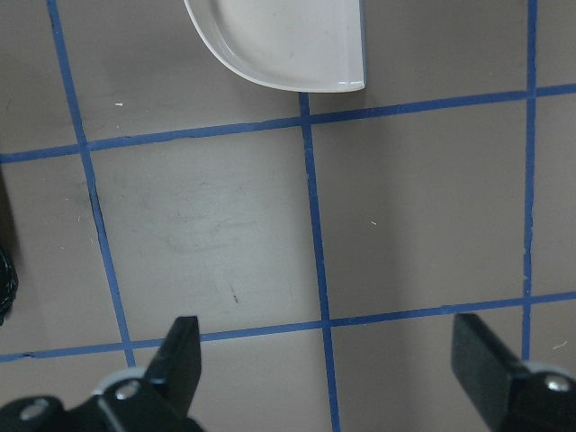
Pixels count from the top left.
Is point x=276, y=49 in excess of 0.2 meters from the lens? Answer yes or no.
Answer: yes
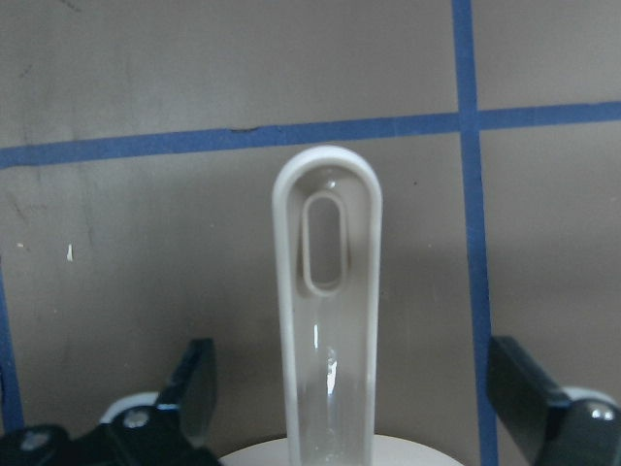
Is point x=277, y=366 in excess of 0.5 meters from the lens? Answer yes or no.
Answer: no
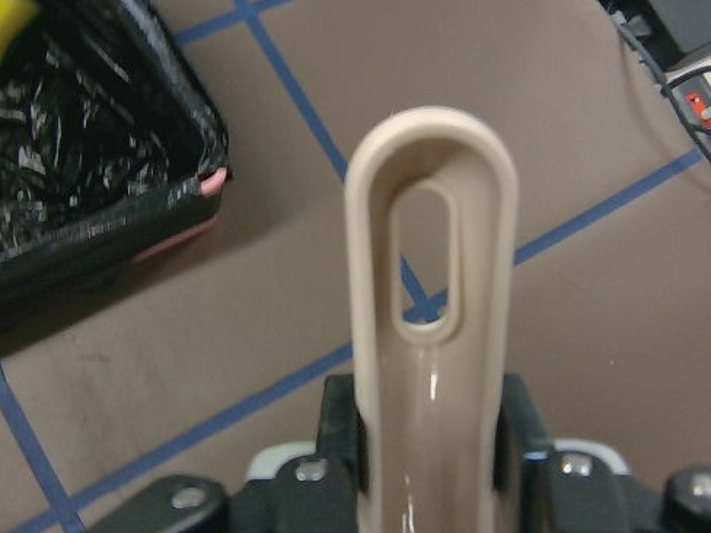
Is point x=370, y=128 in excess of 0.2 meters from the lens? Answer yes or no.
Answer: yes
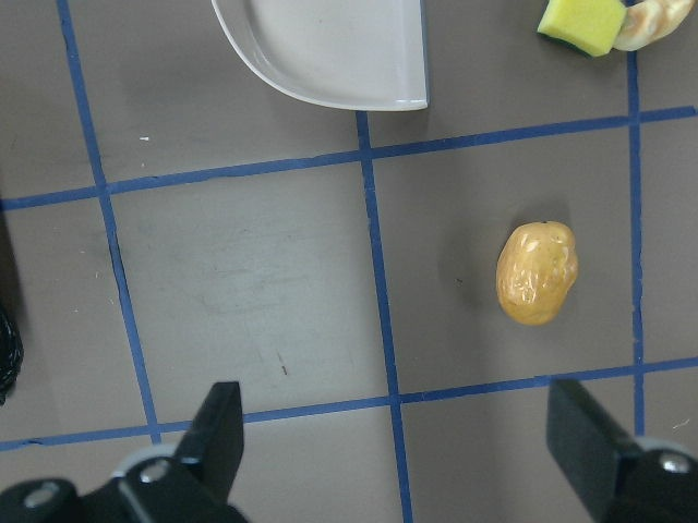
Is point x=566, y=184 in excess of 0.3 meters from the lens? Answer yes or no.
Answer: yes
